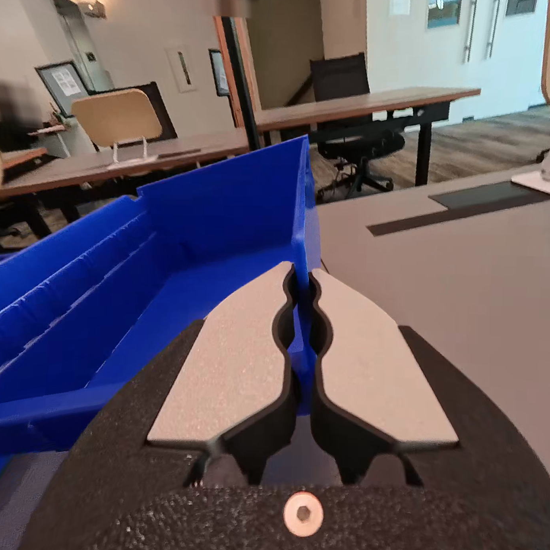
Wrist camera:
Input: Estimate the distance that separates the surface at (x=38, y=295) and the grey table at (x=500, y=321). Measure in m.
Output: Approx. 0.407 meters
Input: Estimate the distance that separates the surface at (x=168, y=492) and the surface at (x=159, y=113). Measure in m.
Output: Approx. 2.811 meters
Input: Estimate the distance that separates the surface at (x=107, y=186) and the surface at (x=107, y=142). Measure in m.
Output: Approx. 0.213 meters
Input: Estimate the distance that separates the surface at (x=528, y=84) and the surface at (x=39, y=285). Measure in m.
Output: Approx. 6.421 meters
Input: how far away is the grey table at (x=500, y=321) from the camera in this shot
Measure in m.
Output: Approx. 0.310 meters
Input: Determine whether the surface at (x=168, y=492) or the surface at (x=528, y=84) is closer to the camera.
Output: The surface at (x=168, y=492)
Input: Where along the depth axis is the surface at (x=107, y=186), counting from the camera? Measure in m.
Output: Approx. 1.776 meters
